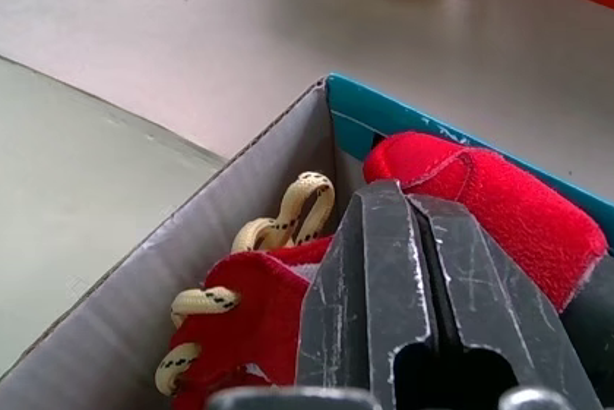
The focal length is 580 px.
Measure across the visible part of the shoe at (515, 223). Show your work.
Actual size ≈ 5.0 cm
Edges: (389, 137), (590, 274)
Size in pixels = sqrt((590 - 389)^2 + (274 - 137)^2) = 243 px
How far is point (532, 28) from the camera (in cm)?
29.2
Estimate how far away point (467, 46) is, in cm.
28.4
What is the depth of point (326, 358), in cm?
6.4
